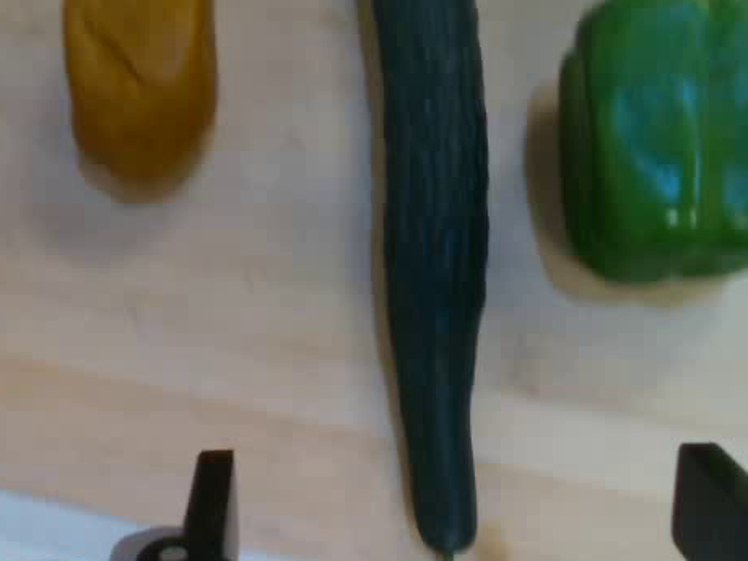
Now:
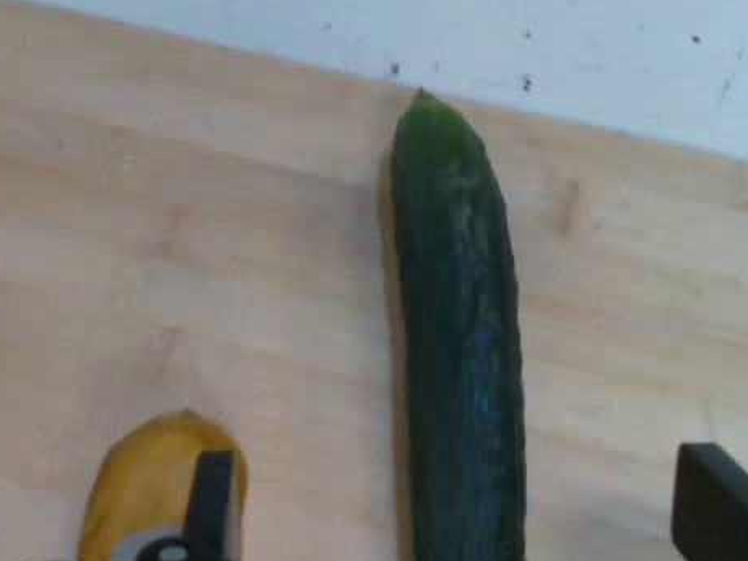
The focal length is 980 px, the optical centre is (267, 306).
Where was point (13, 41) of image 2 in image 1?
out of view
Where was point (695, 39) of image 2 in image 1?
out of view
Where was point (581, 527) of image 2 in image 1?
[534, 12]
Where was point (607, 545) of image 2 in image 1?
[558, 24]
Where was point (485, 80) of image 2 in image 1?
out of view
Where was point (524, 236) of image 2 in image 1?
out of view
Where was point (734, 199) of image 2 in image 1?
out of view
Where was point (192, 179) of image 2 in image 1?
out of view
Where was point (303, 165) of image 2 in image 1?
out of view
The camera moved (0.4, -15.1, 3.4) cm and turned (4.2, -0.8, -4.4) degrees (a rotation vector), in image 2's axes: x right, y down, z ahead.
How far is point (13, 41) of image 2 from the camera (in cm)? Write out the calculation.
Same point in image 1: out of view, so can't triangulate
Depth ≈ 42.9 cm
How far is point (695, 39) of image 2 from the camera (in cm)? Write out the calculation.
Same point in image 1: out of view, so can't triangulate
Depth ≈ 39.3 cm
